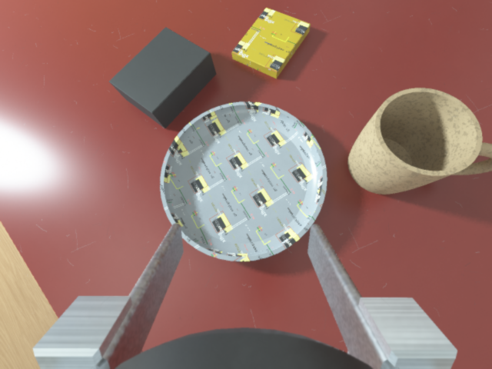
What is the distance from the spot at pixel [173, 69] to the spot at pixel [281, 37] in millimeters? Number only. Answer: 144
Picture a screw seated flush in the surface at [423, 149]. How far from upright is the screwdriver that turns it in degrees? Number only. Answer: 85
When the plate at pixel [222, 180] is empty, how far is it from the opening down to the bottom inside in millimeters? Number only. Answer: 15
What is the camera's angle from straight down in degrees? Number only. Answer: 17
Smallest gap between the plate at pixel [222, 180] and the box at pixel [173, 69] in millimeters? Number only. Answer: 31
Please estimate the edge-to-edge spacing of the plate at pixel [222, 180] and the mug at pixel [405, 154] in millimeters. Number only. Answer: 27
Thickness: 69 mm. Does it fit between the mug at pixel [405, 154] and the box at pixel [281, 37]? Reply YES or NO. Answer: YES
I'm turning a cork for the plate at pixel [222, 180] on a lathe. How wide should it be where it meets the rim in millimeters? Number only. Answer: 164
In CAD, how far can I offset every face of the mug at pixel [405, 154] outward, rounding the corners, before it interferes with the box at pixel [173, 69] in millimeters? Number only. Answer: 190
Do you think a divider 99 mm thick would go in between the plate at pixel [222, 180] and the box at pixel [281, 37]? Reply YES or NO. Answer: NO
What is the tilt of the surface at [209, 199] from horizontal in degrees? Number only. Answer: 0
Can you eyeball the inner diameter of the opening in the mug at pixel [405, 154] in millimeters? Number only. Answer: 67
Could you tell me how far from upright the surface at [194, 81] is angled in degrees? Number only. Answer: 0
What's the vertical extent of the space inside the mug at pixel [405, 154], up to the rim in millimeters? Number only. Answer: 69
